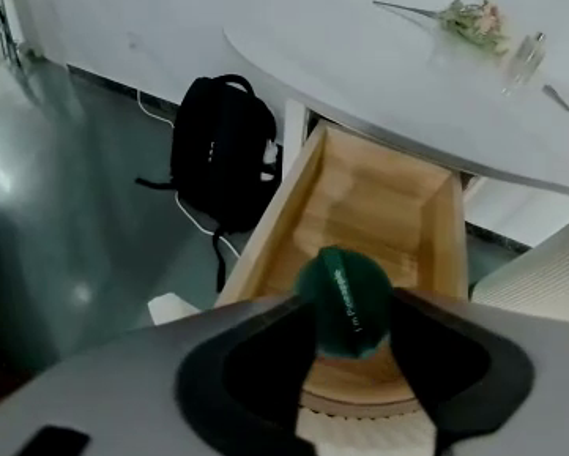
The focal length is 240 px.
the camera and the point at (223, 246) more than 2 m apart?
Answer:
No.
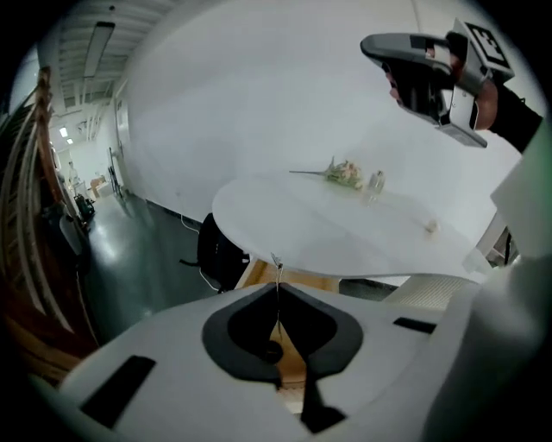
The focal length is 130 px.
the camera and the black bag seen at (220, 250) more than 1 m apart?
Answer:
No.
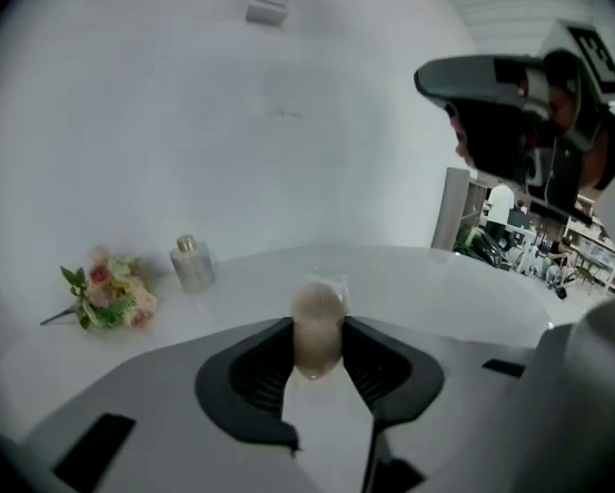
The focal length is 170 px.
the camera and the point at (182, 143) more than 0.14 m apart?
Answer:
Yes.
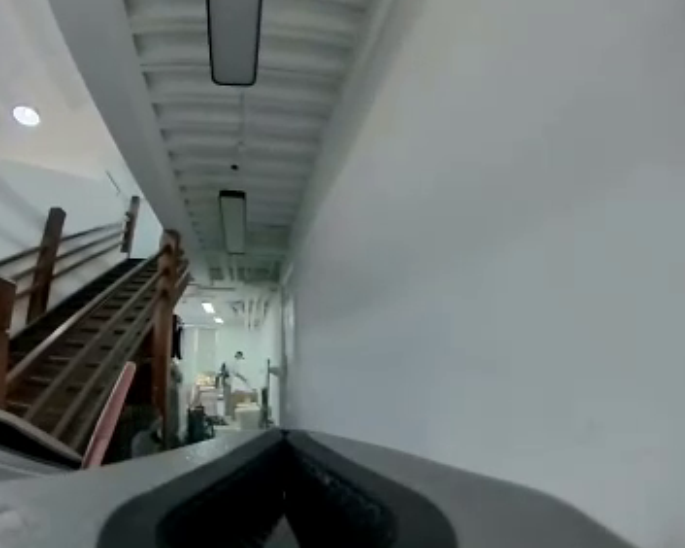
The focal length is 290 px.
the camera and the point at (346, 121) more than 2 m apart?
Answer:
No.
